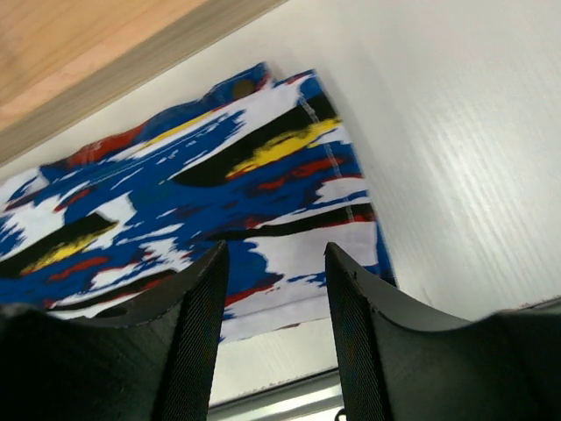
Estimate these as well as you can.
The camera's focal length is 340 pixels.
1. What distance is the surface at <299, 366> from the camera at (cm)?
about 29.9 centimeters
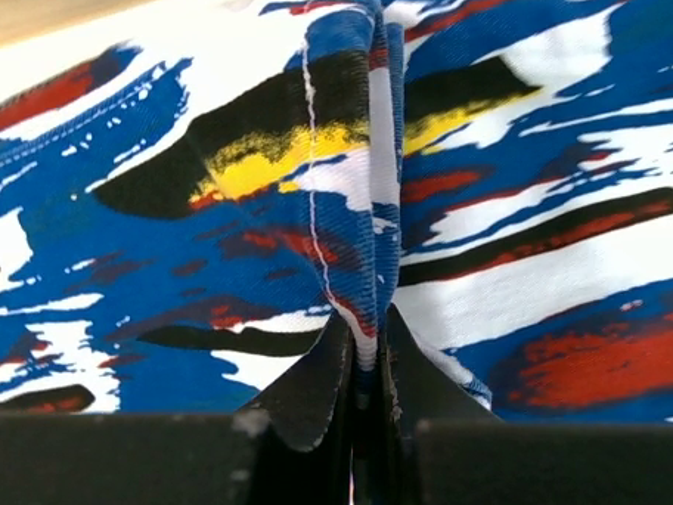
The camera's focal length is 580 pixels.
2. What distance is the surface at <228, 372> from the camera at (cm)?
about 23.4 centimeters
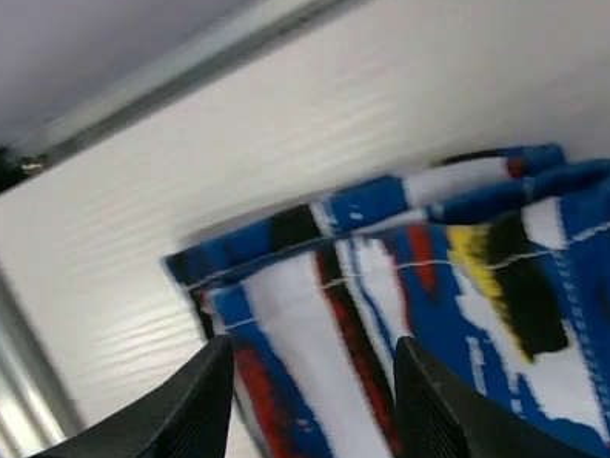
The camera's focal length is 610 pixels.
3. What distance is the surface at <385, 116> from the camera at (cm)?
about 19.8 centimeters
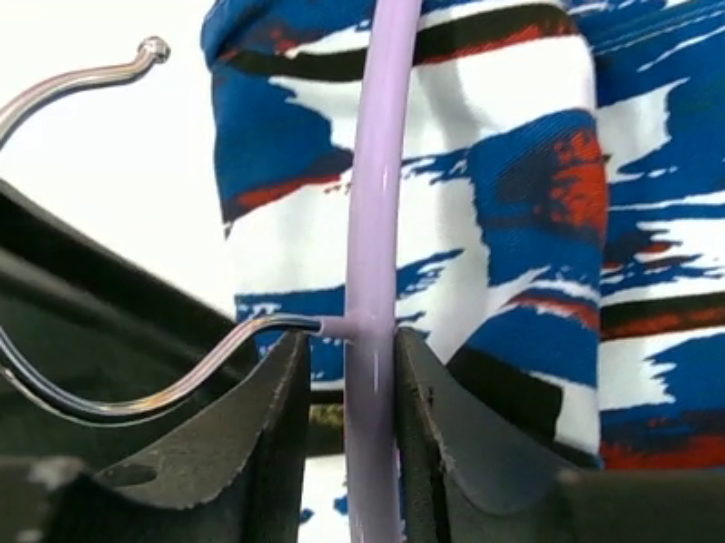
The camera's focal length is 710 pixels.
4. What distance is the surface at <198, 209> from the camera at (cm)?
about 35.0 centimeters
